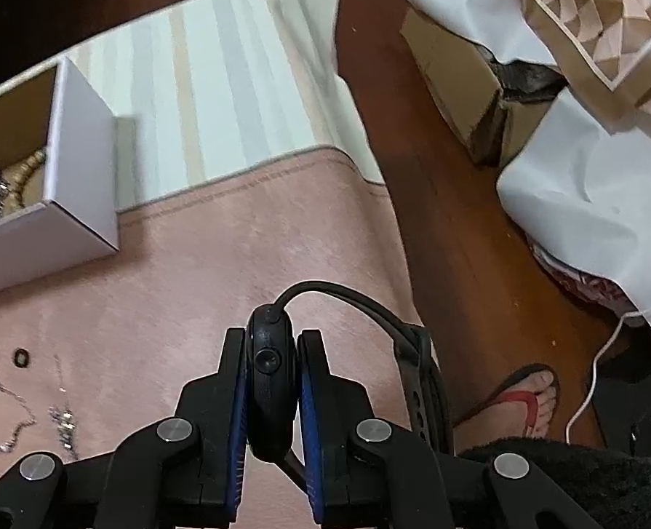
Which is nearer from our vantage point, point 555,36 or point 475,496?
point 475,496

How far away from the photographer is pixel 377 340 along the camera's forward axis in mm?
227

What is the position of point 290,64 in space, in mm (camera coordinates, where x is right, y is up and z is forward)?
(-23, 143, 299)

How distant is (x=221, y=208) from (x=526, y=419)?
0.529 metres

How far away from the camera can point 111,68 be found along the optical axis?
1.071 feet

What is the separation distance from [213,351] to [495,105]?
0.540 meters

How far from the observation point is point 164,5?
1045 millimetres

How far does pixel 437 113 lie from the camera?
31.40 inches

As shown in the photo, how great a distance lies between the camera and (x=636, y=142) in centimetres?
49.6

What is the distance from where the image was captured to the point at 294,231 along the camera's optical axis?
254mm

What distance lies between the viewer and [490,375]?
625 millimetres

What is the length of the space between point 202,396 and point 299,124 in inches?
8.68

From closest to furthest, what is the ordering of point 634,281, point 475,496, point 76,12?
1. point 475,496
2. point 634,281
3. point 76,12

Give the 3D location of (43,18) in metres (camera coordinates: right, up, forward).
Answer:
(-0.955, 0.840, 1.144)

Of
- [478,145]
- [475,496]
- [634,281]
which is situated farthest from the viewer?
[478,145]

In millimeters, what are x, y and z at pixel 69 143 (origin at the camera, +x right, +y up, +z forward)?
(-148, 69, 224)

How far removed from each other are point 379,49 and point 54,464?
3.163ft

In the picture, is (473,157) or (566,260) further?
(473,157)

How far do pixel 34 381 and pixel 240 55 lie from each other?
27.6 cm

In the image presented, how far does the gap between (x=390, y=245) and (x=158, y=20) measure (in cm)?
28.6

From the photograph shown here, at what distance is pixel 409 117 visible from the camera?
803mm

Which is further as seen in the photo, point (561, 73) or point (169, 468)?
point (561, 73)

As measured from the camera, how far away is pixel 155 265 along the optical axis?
25.7cm
